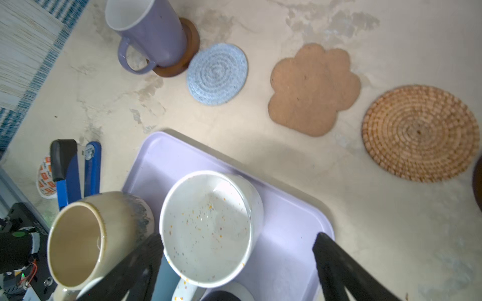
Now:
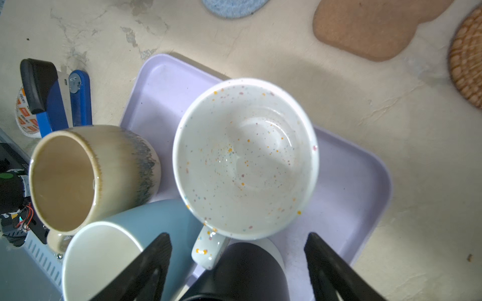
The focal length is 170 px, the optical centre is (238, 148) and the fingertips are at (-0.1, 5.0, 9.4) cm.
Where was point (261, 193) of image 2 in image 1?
[234, 244]
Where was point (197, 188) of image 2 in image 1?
[177, 246]
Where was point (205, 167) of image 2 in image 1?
[186, 227]
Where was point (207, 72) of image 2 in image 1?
[193, 145]
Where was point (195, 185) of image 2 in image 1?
[175, 244]
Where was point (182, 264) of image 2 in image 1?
out of view
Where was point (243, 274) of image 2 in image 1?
out of view
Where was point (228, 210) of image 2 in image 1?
[201, 262]
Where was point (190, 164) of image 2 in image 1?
[173, 227]
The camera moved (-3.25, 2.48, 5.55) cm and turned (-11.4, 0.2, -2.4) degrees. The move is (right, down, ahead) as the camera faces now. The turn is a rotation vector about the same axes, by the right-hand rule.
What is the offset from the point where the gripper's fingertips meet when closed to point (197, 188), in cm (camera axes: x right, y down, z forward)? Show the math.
In image 1: (177, 246)
Lens distortion: small
With the camera's turn undone = (177, 246) rotated by (11.4, -0.2, 2.4) degrees = (178, 203)
Shift in x = 178 - 197 = -19 px
Pixels from centre = 178 - 238 = -60 px
Depth = (focal length · move right - pixels from centre · move ahead) / shift = (170 · (-3.25) - (-60) · 5.55) / (-19) = (-552.5 - (-333)) / (-19) = -219.5 / (-19) = 11.6 cm
Right of the camera ≈ -2.8 cm
Down from the camera ≈ 2.5 cm
Offset = (right, down, depth) - fingertips = (-2.8, 2.5, 11.6) - (-0.1, 5.0, 9.4) = (-2.7, -2.5, 2.2) cm
Would the fingertips close on that exact spot? no
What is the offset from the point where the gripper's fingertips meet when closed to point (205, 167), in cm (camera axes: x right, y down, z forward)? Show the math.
In image 1: (186, 227)
Lens distortion: small, but non-square pixels can throw off triangulation
Depth by eye ≈ 13.2 cm
Right of the camera = (x - centre x) · depth / focal length = (205 - 238) · 13.2 / 170 = -2.6 cm
Down from the camera = (y - centre y) · depth / focal length = (167 - 148) · 13.2 / 170 = 1.5 cm
Offset = (right, down, depth) - fingertips = (-2.6, 1.5, 13.2) - (-0.1, 5.0, 9.4) = (-2.5, -3.5, 3.8) cm
Would the fingertips close on that exact spot? no
